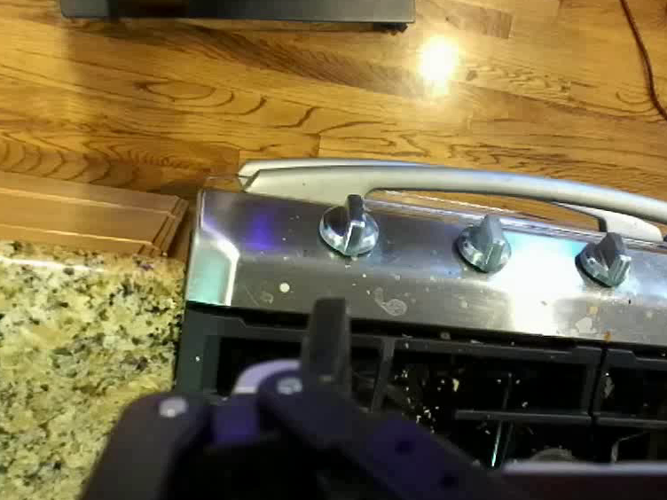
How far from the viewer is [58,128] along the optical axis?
1.265m

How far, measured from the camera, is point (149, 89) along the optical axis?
1283 millimetres

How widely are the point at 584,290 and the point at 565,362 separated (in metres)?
0.073

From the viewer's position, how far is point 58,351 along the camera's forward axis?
530 mm

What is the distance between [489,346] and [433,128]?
875 mm

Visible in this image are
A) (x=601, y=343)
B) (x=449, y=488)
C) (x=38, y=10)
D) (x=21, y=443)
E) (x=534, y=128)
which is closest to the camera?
(x=449, y=488)

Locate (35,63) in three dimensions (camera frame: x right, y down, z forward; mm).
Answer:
(-526, -332, 1242)

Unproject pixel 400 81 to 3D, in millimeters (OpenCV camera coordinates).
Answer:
(142, -353, 1366)

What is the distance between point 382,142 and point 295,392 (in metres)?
1.293

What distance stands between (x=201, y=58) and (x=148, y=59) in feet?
0.313

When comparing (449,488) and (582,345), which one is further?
(582,345)

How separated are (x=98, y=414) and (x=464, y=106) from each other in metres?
1.073

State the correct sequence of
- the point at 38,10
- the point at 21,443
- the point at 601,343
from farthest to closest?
the point at 38,10 → the point at 601,343 → the point at 21,443

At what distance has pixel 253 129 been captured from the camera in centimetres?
132.7

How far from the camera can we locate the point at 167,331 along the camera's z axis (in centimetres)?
54.3

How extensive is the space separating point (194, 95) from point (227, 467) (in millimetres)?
1255

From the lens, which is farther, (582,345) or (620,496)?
(582,345)

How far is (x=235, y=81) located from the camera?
1.308 m

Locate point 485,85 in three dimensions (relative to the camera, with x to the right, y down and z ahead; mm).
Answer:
(332, -358, 1399)

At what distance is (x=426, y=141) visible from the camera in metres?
1.395

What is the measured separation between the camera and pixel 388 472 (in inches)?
3.39

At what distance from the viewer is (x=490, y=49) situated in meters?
1.388

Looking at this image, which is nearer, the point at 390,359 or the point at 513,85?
the point at 390,359
